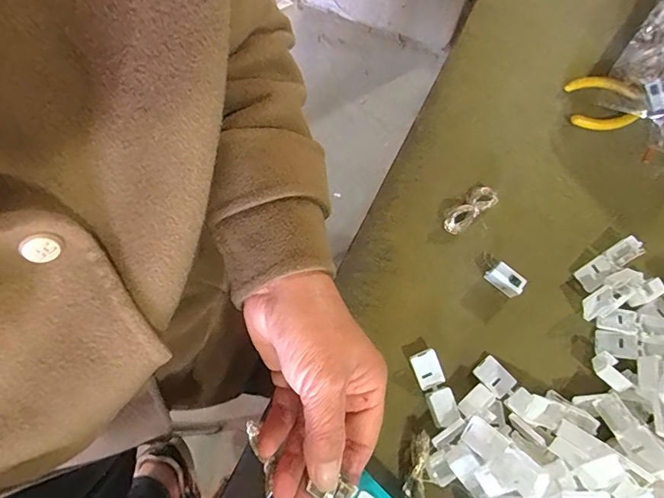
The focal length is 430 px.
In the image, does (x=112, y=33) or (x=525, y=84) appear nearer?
(x=112, y=33)

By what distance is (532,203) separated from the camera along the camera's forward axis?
1.185 feet

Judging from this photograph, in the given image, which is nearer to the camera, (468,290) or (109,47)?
(109,47)

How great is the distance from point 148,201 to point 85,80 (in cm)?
5.5

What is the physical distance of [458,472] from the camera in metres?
0.286

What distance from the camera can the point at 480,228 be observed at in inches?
13.58

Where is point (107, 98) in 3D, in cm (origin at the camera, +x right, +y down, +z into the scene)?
(-9.5, -6.4, 18.2)

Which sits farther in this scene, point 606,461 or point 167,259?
point 606,461

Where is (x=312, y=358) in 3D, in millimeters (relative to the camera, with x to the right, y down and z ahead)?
(-10, 58, 230)

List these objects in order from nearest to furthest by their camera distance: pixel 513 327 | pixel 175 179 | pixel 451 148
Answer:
pixel 175 179, pixel 513 327, pixel 451 148

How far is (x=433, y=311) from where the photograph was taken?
33.7 centimetres

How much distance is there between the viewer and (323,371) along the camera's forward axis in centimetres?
22.9

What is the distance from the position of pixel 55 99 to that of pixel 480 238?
29.2cm

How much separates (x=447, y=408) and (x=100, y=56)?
0.945 feet

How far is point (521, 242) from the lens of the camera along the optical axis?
348 millimetres

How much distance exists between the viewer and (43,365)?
20.5cm

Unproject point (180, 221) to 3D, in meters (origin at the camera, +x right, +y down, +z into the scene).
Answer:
(-0.073, -0.013, 0.207)

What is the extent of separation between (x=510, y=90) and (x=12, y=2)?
368 millimetres

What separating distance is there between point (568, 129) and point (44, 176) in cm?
38.7

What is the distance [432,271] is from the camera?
34.3 cm

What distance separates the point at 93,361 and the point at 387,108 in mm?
1095

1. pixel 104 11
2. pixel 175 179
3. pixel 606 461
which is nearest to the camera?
pixel 104 11

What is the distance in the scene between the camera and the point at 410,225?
0.353m
